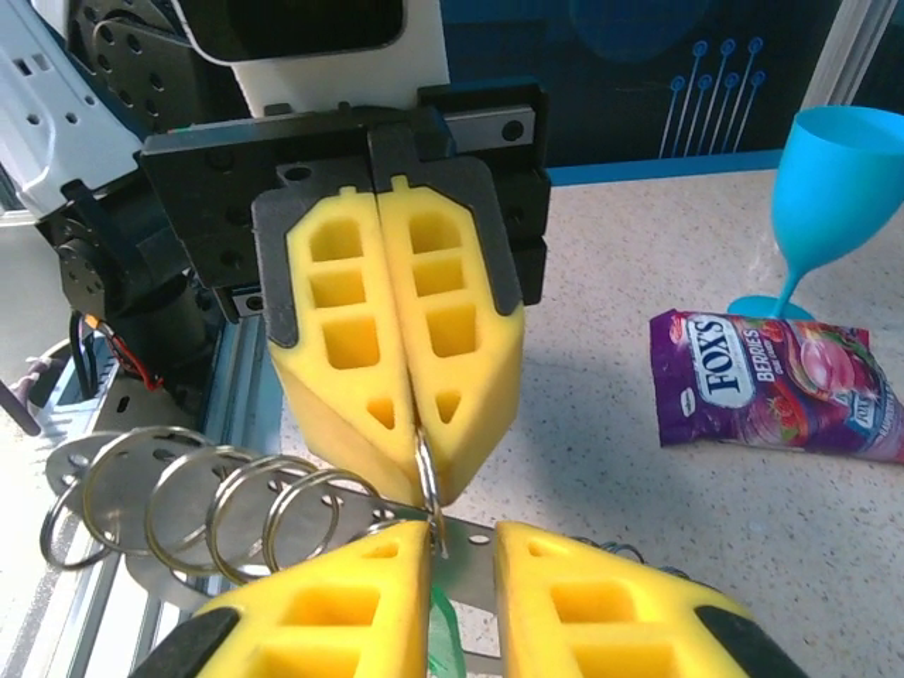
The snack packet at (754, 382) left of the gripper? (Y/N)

N

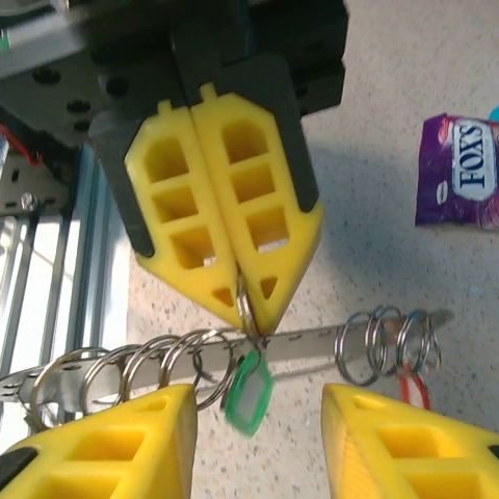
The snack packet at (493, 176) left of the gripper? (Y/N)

N

